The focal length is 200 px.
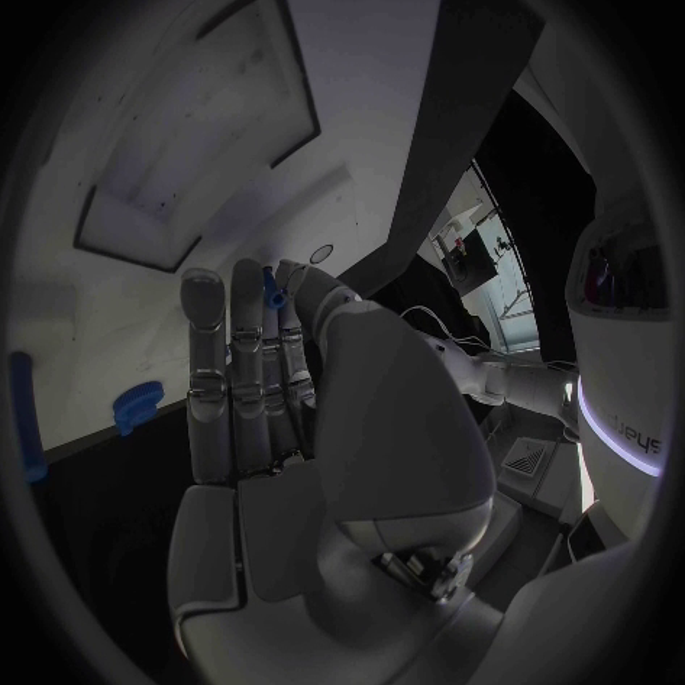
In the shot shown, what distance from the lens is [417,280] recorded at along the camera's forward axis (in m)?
1.25

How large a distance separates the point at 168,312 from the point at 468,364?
538 mm

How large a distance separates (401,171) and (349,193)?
0.04m

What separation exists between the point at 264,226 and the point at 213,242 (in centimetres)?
2.7

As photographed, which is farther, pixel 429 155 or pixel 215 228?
pixel 429 155

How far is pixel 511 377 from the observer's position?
39.0 centimetres

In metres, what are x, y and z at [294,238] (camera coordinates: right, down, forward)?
(-0.030, -0.053, 0.116)

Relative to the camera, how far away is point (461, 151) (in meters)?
0.12

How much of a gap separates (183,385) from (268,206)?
0.844 feet

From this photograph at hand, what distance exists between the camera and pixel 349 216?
13.3 cm

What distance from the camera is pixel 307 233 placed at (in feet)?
0.40

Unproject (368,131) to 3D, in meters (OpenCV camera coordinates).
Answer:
(0.013, -0.078, 0.069)

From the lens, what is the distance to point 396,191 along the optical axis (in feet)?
0.45

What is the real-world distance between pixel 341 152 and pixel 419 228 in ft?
0.78

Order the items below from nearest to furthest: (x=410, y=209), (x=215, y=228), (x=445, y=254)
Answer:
(x=215, y=228) < (x=410, y=209) < (x=445, y=254)

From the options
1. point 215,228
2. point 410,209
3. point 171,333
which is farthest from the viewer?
point 410,209

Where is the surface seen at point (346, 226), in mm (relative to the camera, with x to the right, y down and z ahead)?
(4, -73, 144)

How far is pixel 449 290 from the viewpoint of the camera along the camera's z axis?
1.36 meters

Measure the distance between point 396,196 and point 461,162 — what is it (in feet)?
0.29

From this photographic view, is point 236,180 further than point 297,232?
No

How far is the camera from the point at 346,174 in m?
0.09

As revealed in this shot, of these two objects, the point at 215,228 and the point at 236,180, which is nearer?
the point at 236,180

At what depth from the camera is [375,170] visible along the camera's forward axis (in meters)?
0.10
